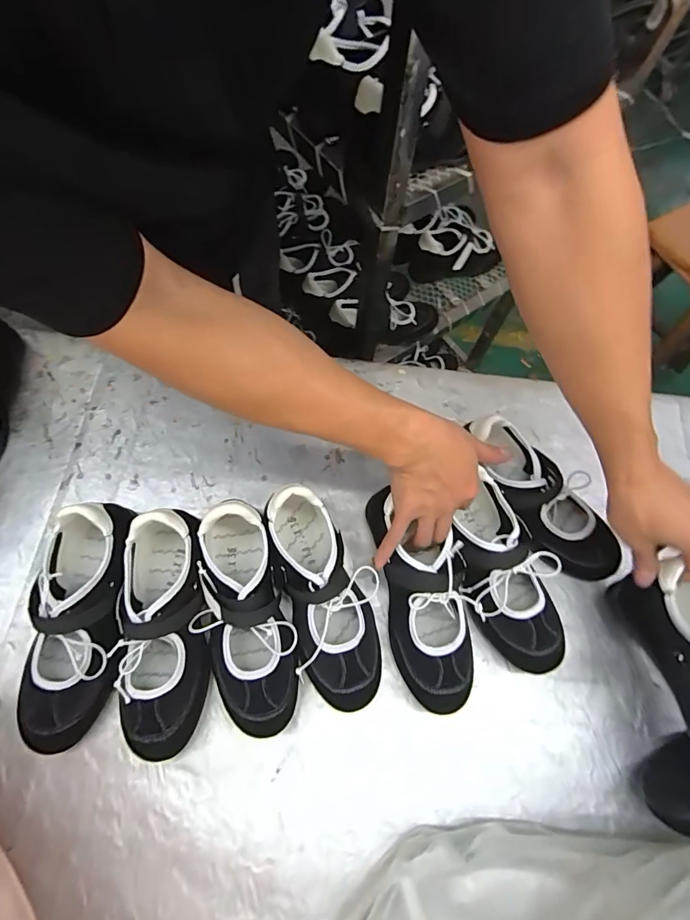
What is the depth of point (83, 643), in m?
0.396
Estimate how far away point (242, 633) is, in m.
0.411
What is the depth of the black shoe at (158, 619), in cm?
44.2
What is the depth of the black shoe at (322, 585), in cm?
46.4
